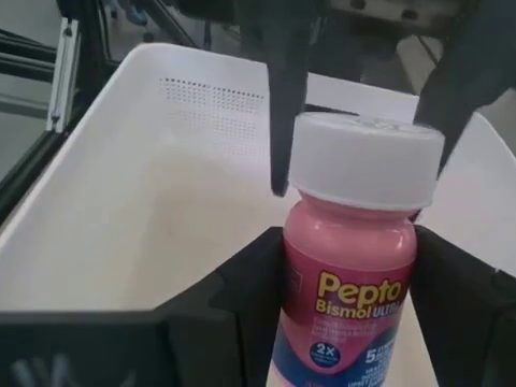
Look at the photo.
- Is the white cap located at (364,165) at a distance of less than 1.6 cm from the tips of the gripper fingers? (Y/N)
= N.
